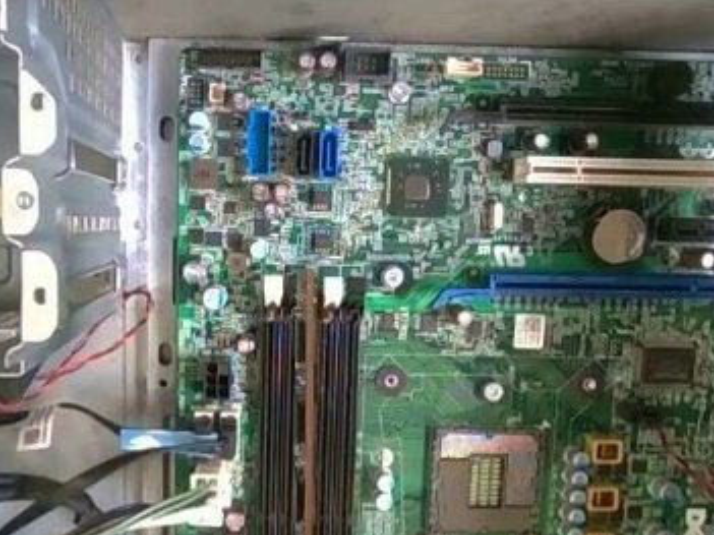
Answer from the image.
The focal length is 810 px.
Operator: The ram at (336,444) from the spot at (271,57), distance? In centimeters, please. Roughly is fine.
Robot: ~14 centimeters
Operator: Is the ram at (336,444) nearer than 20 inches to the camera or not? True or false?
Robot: True
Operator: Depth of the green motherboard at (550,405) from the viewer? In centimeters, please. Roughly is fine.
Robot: The depth is 32 centimeters.
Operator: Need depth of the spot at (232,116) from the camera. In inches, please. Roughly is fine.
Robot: 11 inches from the camera.
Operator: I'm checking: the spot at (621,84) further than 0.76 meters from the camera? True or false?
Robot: False
